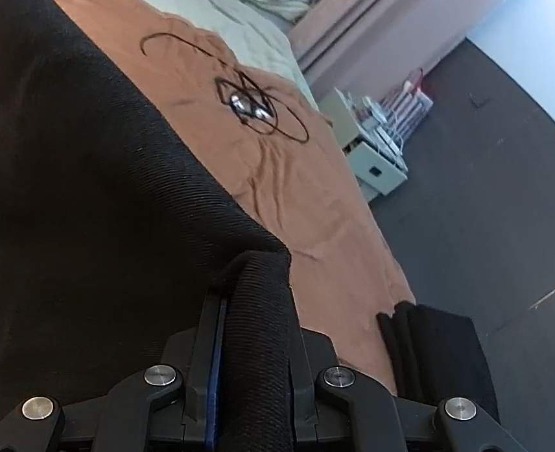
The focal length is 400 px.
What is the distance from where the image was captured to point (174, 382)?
7.7 cm

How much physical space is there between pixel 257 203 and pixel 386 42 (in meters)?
1.286

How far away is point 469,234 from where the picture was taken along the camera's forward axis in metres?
1.519

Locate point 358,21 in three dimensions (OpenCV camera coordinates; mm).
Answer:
(348, -823, 1458)

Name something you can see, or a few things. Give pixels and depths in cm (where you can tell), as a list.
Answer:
- white bedside cabinet (379, 159): 162.0 cm
- dark floor (533, 231): 131.7 cm
- black cord (249, 106)

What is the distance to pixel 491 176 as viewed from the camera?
59.08 inches

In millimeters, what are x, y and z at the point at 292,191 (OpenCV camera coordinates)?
(27, -61, 724)

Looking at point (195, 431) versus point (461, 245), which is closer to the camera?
point (195, 431)

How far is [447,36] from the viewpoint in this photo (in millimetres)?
1570

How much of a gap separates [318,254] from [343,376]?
0.603 m

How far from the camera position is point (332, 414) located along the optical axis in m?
0.075

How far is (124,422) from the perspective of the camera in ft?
0.210

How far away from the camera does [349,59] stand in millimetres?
1591

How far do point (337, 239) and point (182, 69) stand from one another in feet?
1.418

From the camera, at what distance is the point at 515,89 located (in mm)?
1470

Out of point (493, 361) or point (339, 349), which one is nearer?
point (339, 349)

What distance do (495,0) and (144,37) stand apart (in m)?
1.673

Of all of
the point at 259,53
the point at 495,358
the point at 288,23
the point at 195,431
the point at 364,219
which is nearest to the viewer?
the point at 195,431
